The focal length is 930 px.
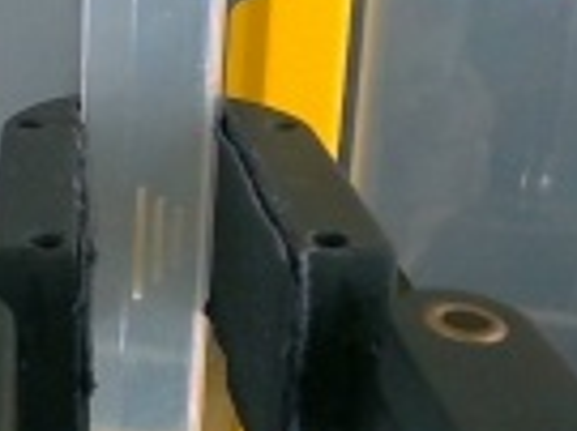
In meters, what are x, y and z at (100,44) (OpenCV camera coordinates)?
(-0.018, -0.016, 0.086)

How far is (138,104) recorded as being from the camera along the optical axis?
0.09 m

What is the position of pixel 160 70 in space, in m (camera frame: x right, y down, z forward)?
(-0.012, -0.014, 0.088)

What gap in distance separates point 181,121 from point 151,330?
0.02 m

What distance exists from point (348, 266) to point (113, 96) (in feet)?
0.09

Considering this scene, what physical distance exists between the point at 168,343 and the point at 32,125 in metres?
0.03

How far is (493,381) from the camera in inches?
2.74

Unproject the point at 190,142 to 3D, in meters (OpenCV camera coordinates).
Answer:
(-0.010, -0.007, 0.090)

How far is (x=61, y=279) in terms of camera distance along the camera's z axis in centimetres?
7.4

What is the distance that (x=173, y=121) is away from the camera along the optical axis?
8.9 cm

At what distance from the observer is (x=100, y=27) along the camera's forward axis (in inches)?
3.37

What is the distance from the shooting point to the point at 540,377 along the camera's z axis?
0.07 meters

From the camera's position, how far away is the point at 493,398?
68 millimetres

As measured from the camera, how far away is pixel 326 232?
0.259 ft

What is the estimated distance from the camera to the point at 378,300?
79 mm
